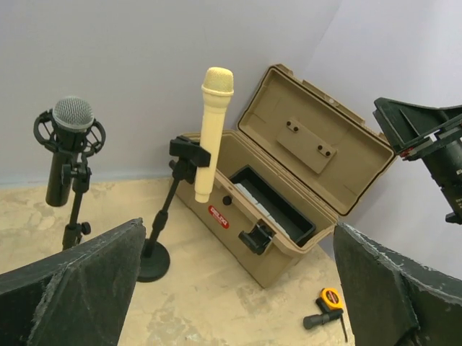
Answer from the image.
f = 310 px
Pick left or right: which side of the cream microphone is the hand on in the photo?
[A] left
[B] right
[B] right
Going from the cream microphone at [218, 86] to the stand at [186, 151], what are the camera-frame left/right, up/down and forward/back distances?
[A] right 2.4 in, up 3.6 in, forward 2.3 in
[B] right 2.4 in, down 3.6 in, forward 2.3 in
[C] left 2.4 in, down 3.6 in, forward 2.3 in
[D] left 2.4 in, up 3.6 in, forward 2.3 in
[C] left 2.4 in, down 3.6 in, forward 2.3 in
